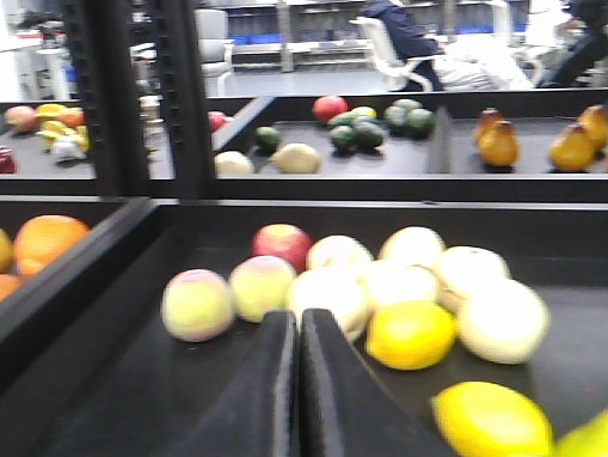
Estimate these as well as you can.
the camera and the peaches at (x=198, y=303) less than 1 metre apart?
yes

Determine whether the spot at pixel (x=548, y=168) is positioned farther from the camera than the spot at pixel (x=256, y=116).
no

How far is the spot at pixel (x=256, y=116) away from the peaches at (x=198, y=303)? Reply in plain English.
The direct distance between the spot at pixel (x=256, y=116) and the peaches at (x=198, y=303) works out to 0.839 metres.

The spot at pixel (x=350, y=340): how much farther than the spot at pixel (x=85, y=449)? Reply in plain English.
The spot at pixel (x=350, y=340) sits deeper in the scene than the spot at pixel (x=85, y=449), by 0.117 metres.

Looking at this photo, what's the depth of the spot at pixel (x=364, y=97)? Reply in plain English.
The z-distance from the camera to the spot at pixel (x=364, y=97) is 1.559 metres.

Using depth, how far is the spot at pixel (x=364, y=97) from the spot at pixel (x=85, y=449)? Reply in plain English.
As the crow flies, the spot at pixel (x=364, y=97) to the spot at pixel (x=85, y=449) is 1.229 metres.

